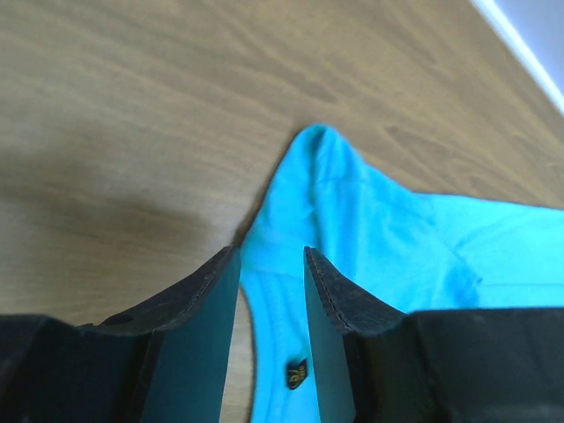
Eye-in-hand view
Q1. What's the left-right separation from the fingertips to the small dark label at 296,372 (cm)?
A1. right by 1.4 centimeters

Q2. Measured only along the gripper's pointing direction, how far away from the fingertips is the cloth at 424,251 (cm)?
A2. around 7.0 centimeters

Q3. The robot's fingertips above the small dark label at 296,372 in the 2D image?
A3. yes

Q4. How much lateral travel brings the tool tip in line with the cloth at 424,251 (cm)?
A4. right by 11.8 centimeters

